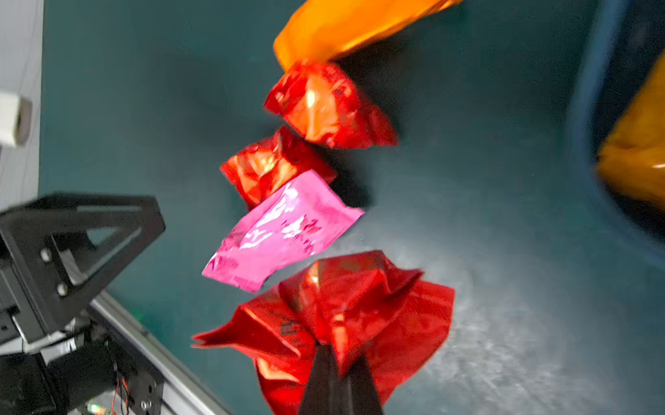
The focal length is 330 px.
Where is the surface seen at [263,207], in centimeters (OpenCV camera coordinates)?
(-5.1, -0.1, 23.6)

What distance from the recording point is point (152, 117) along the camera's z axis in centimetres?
36.2

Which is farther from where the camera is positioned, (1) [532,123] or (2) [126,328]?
(2) [126,328]

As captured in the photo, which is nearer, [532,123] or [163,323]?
[532,123]

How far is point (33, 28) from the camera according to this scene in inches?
18.13

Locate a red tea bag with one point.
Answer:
[356,301]

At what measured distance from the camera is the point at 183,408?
0.37 metres

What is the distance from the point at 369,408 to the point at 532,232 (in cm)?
17.3

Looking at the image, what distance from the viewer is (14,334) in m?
0.17

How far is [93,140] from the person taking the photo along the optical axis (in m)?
0.43

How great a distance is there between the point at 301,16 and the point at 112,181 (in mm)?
336

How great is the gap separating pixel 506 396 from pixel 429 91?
188mm

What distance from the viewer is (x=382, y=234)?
245 millimetres

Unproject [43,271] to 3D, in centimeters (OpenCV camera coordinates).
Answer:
(-15.5, 3.1, 17.1)

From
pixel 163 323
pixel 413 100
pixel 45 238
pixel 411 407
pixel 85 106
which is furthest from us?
pixel 85 106

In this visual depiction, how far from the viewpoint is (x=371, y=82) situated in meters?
0.24

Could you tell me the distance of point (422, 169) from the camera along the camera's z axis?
0.23 metres

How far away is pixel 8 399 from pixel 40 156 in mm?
367
